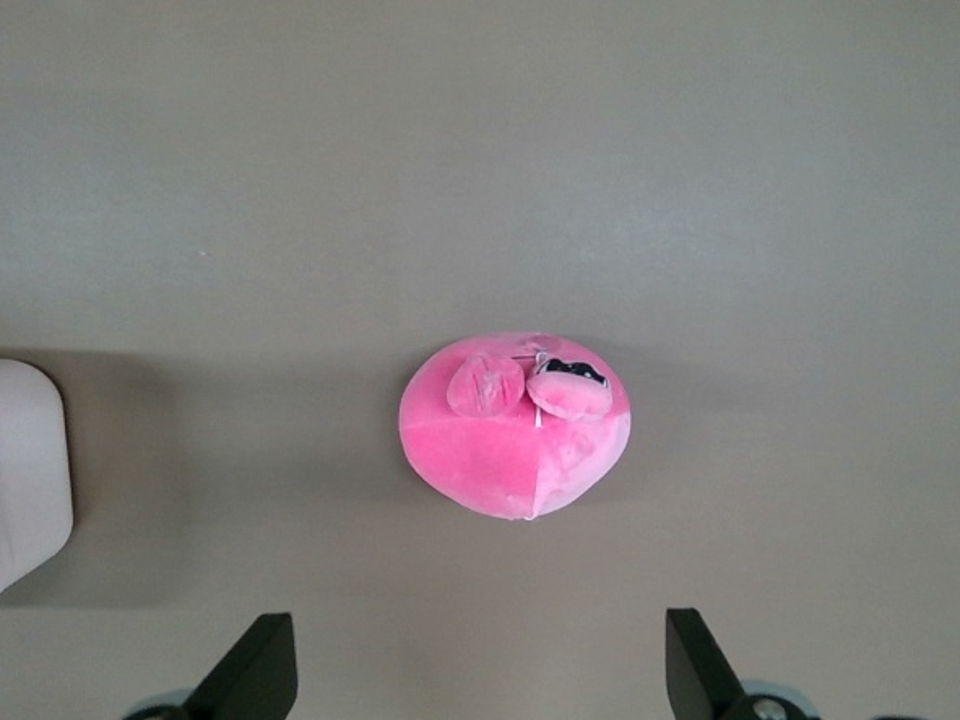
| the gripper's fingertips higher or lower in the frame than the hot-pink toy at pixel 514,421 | Lower. |
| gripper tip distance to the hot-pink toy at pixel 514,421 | 13 inches. |
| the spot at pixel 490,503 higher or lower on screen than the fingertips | Higher. |
